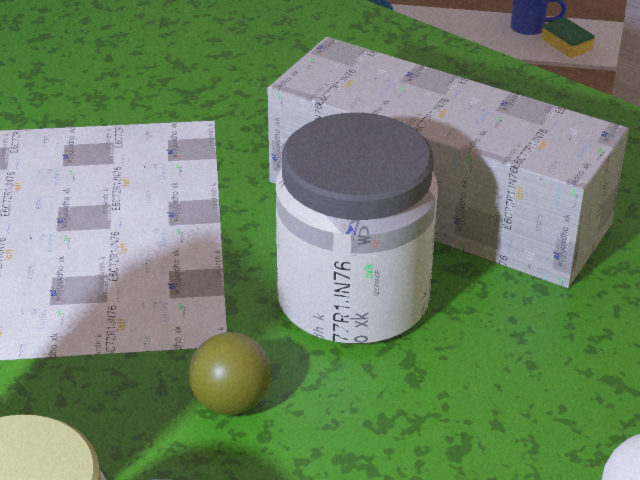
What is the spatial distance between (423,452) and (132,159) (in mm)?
290

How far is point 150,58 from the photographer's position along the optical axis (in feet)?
3.029

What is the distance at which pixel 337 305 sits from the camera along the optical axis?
680 mm

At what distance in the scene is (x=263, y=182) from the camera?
813mm

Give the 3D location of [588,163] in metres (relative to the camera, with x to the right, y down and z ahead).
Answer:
(0.141, -0.040, 0.714)

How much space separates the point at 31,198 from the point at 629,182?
35.6cm

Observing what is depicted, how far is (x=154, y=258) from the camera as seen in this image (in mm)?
756

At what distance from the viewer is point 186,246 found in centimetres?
76.5

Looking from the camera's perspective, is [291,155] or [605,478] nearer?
[605,478]

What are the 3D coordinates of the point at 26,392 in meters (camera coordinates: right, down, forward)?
(-0.146, 0.076, 0.675)

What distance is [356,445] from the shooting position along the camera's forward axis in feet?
2.127

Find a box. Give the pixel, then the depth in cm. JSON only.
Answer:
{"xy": [486, 154], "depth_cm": 72.0}

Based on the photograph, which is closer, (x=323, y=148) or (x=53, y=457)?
(x=53, y=457)

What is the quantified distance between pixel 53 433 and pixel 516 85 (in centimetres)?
48.5

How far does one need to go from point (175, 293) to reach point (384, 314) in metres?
0.121

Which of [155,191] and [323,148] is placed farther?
[155,191]

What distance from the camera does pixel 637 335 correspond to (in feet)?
2.328

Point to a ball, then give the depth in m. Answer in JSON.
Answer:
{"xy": [229, 373], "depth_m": 0.638}

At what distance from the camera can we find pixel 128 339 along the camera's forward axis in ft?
2.312
